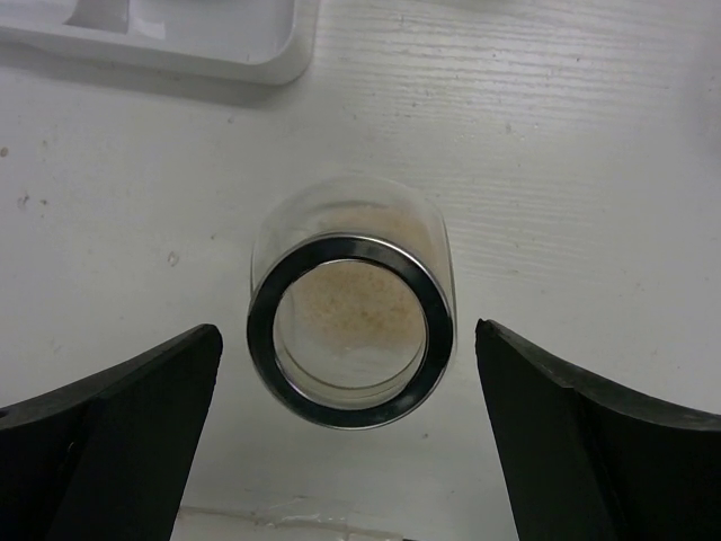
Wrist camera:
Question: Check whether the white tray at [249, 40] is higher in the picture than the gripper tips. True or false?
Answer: True.

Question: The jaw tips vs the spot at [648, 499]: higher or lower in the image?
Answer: In the image, the jaw tips appear higher than the spot at [648, 499].

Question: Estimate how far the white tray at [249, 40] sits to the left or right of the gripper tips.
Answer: The side offset from the fingertips to the white tray at [249, 40] works out to 5.2 centimetres left.

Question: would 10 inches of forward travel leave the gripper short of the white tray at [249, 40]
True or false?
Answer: False.

